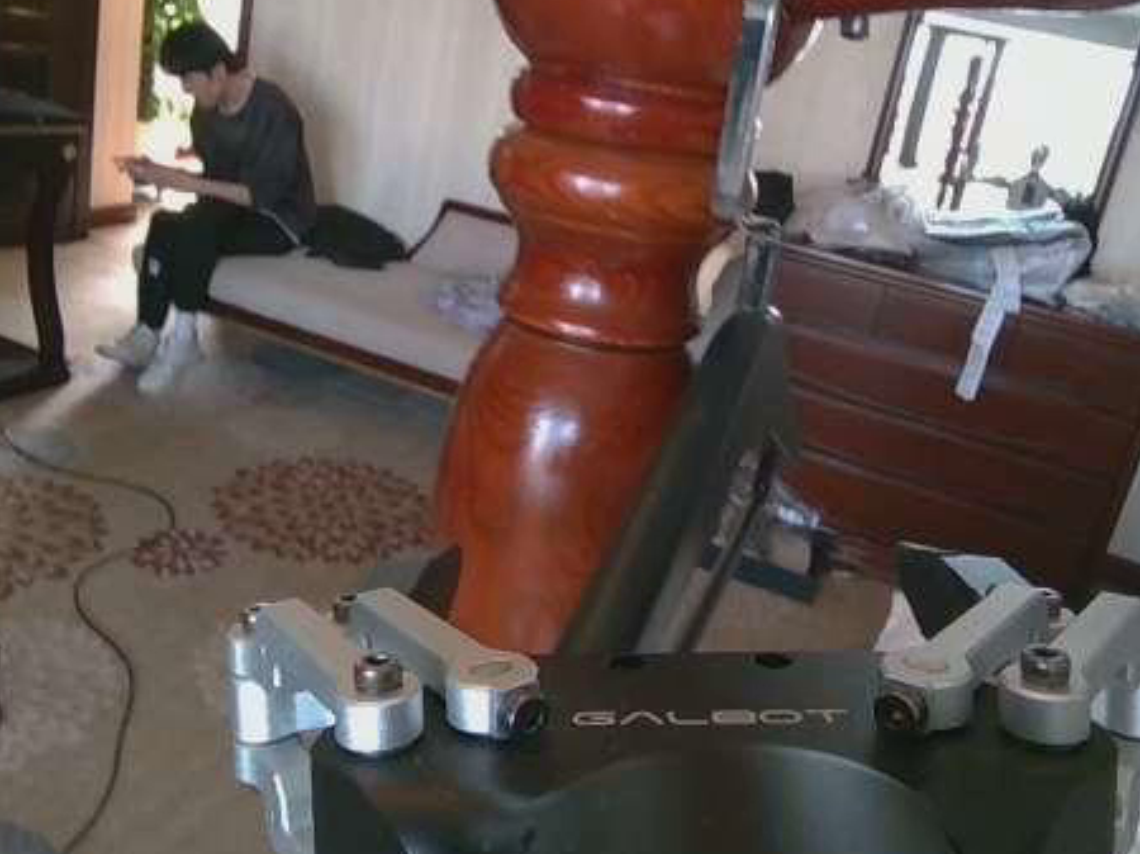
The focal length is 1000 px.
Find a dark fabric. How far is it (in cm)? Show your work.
Pixel: (183, 247)
Opposite edges: (139, 285), (254, 211)
Span in the image = √((254 - 139)² + (285 - 211)²) = 137 px
Real span ≈ 42.8 cm
Depth = focal length · real span / span in the image = 1000 · 42.8 / 137 = 312.4 cm
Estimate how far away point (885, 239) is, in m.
2.830
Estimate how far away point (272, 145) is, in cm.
324.7
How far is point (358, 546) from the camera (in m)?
2.518
